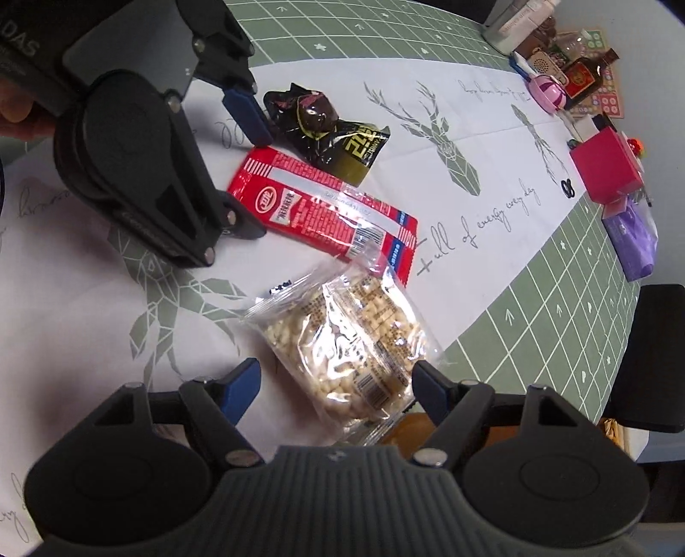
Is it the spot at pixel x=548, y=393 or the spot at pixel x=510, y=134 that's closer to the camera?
the spot at pixel x=548, y=393

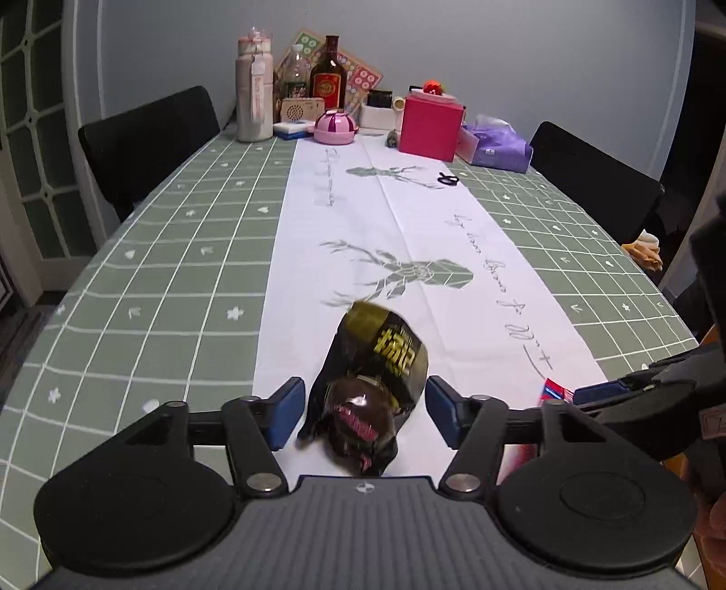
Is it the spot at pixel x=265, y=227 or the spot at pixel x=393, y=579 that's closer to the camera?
the spot at pixel x=393, y=579

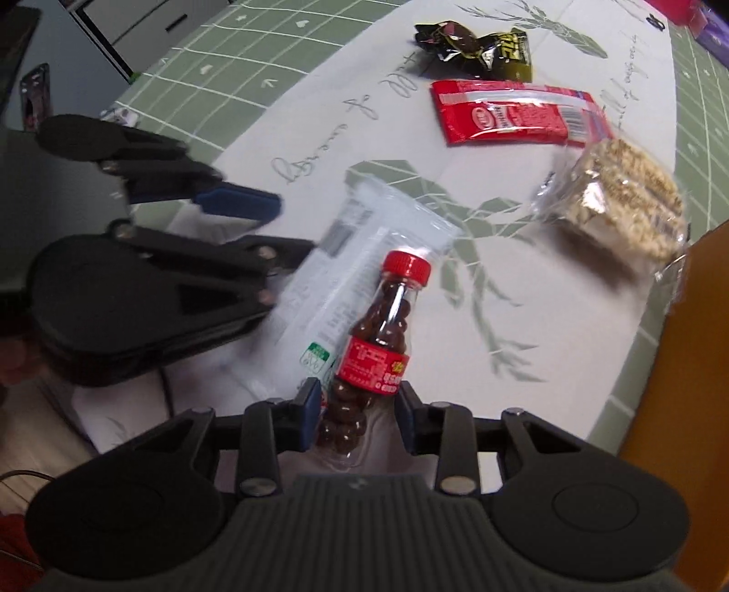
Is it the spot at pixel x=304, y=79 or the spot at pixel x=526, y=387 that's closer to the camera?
the spot at pixel x=526, y=387

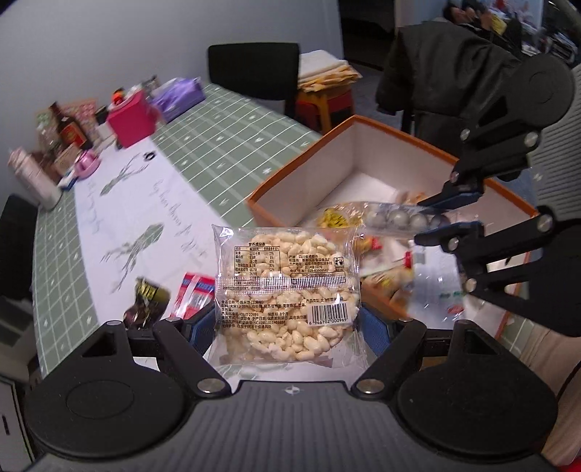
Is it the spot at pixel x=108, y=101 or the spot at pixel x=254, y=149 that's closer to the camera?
the spot at pixel x=254, y=149

